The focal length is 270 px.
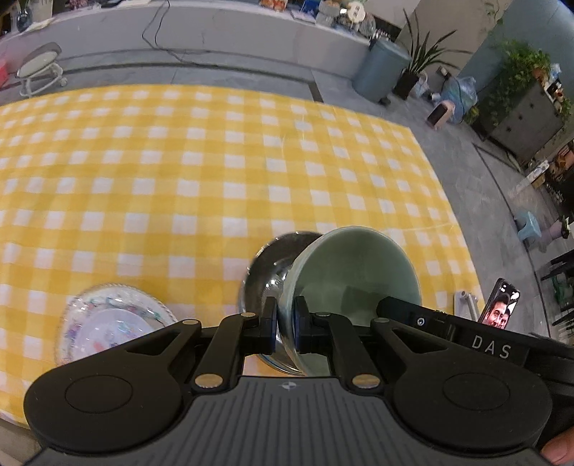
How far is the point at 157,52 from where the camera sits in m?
1.105

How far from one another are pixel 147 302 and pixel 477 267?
51.14 inches

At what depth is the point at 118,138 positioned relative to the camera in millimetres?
326

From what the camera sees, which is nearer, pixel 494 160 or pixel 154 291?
pixel 154 291

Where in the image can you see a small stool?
[38, 70]

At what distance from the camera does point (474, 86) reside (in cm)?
146.5

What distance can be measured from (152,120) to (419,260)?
0.482 metres

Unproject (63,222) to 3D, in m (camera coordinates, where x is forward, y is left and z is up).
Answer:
(0.247, 0.282, 0.020)

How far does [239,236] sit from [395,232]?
0.796ft

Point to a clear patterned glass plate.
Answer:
(111, 322)

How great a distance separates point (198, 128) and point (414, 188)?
1.324ft

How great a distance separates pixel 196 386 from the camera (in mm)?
56

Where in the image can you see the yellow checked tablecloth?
(179, 171)

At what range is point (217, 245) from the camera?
30.2cm

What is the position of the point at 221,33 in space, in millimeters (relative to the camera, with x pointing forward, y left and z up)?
(1120, 366, 1131)

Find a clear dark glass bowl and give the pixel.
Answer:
(267,273)

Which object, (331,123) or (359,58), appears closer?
(331,123)

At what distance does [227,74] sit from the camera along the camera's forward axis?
3.722ft

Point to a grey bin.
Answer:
(381, 70)

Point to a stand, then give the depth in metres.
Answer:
[462,306], 0.366 metres

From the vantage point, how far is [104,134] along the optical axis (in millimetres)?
322

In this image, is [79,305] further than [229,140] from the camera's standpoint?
No

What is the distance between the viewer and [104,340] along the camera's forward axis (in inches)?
7.86
